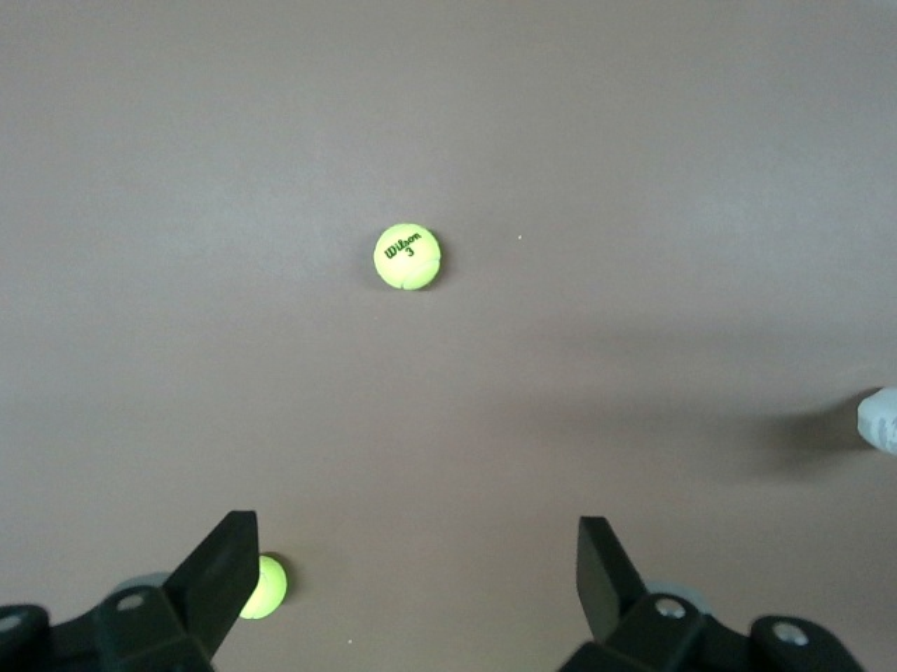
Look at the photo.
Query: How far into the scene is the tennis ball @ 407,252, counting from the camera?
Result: 21.5 in, roughly.
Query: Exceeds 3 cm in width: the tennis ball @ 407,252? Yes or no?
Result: yes
